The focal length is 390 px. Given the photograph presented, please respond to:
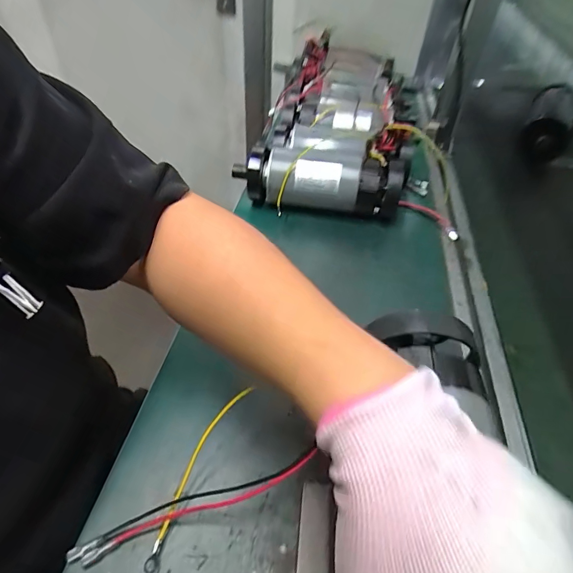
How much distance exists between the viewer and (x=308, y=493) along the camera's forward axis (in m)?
0.271

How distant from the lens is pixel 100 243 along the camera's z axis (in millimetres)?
262

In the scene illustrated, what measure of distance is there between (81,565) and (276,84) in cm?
119.6

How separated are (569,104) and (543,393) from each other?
3.137 feet

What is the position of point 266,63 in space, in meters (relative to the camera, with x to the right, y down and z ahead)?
(-0.052, -0.581, 1.027)

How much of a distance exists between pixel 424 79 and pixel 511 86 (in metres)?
0.238

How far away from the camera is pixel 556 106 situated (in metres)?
1.003

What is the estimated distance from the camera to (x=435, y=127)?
74.6cm

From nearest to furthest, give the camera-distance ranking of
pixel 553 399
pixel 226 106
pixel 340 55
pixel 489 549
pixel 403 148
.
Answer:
pixel 489 549 < pixel 553 399 < pixel 403 148 < pixel 340 55 < pixel 226 106

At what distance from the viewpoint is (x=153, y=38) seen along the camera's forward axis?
1.179 metres

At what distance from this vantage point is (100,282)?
11.84 inches

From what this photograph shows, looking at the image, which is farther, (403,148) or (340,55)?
(340,55)

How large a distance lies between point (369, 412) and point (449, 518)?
1.64 inches

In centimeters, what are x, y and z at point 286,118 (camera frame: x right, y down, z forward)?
(0.0, -30.6, 72.0)

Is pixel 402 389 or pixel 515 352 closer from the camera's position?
pixel 402 389

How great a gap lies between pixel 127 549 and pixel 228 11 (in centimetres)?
112.9

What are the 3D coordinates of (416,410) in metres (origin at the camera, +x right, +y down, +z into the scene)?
(0.048, 0.046, 0.147)

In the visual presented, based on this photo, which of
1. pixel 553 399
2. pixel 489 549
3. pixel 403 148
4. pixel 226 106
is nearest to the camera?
pixel 489 549

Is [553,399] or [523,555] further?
[553,399]

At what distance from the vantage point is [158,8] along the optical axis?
43.64 inches

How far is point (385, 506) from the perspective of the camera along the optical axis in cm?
13.7

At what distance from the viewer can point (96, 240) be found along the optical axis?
260mm
